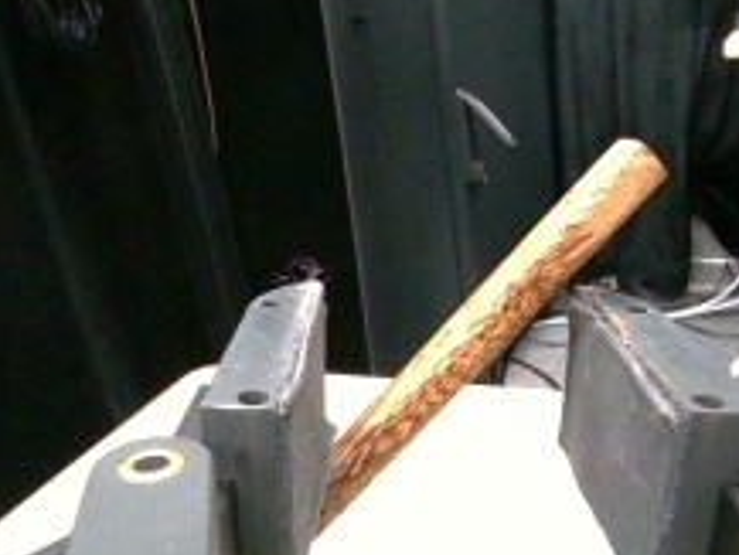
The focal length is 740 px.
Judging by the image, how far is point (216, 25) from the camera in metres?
1.373

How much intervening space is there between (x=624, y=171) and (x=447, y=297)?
1.490 metres

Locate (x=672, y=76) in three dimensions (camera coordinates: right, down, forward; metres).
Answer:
(0.741, -0.489, 1.818)

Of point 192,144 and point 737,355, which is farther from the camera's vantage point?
point 737,355

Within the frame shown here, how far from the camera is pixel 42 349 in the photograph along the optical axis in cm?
124.5

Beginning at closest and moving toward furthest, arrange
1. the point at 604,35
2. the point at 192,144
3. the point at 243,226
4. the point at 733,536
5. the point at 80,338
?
the point at 733,536
the point at 80,338
the point at 192,144
the point at 243,226
the point at 604,35

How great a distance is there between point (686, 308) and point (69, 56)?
158.1cm

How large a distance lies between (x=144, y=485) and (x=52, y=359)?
1.310 metres

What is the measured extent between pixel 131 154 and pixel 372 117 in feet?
1.559

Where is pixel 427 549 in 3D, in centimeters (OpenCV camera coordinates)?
(3.2, 14.9, 39.5)

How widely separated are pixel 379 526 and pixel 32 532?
0.775 feet

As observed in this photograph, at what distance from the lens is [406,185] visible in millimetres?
1549

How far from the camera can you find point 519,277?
13.5 cm

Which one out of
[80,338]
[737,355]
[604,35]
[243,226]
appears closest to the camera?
[80,338]

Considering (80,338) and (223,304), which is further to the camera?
(223,304)

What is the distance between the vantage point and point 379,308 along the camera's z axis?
1586mm

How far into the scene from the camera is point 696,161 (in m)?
1.886

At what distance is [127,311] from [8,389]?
26.8 cm

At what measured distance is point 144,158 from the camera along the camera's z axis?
4.637ft

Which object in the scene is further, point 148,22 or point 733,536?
point 148,22

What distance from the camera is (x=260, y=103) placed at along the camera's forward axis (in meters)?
1.402

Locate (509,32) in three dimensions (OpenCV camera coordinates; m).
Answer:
(0.310, -0.541, 1.667)

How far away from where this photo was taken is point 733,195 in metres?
1.893
